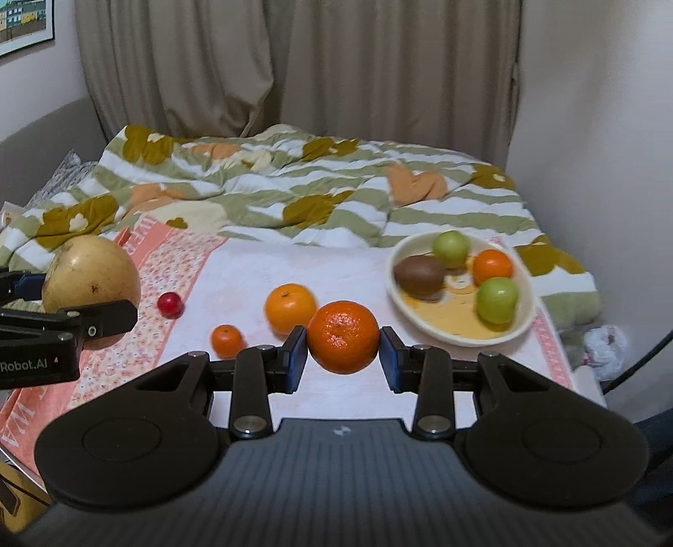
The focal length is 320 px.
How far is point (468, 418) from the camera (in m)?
0.259
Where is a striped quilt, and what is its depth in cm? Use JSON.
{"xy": [225, 187], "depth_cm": 97.8}
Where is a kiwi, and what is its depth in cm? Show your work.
Location: (419, 274)
Endpoints: (393, 270), (443, 280)
Apparent size = sqrt((443 - 393)**2 + (280 - 270)**2) = 51 px
Actual size ~ 6.3 cm
Distance = focal length * actual size / apparent size = 320 * 6.3 / 51 = 39.5 cm
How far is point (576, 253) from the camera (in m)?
0.823
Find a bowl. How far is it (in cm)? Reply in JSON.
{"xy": [419, 244], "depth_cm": 43.0}
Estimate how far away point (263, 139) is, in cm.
124.6
